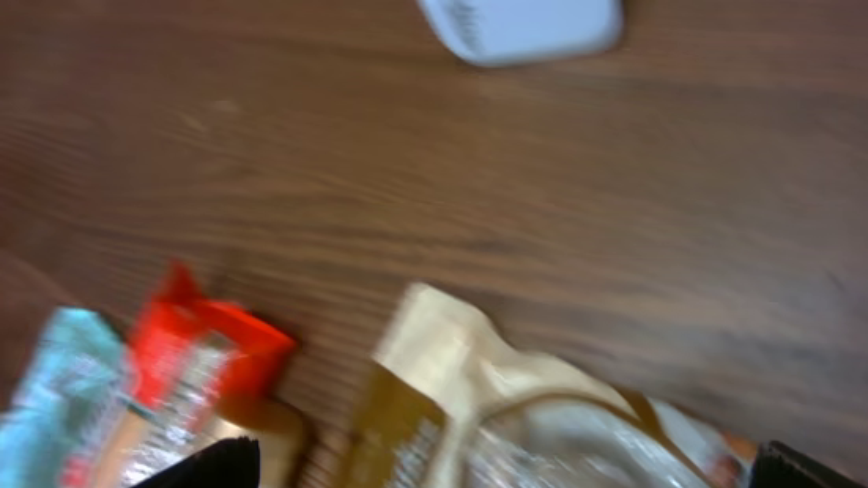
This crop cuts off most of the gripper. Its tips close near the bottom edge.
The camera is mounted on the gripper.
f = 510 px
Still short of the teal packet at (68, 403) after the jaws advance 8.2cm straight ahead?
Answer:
Yes.
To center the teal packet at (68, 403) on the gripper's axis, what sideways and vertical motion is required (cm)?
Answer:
left: 25.0, down: 11.4
